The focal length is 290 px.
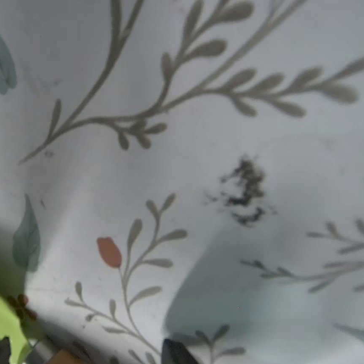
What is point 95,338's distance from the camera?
106 mm

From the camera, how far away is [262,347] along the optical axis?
0.097 meters

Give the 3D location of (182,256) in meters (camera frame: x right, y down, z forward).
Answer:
(0.000, 0.021, 0.089)

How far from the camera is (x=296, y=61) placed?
69mm

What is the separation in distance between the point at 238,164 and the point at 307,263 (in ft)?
0.098

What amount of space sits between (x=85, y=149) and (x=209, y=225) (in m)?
0.040

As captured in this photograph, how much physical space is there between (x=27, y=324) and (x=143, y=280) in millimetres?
63

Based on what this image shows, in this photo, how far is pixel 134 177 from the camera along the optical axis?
8.1 cm

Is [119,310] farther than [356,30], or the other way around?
[119,310]

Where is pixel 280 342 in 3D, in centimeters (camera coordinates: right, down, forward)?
(2.7, 4.4, 9.5)

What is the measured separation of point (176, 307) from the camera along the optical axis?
0.096m

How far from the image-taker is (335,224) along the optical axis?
81 mm

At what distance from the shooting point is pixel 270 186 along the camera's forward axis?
7.9cm

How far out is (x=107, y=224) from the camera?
3.45 inches

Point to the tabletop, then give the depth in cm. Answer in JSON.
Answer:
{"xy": [223, 77], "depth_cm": 7.1}

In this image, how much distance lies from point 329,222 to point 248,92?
0.113 ft

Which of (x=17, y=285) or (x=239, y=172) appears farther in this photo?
(x=17, y=285)
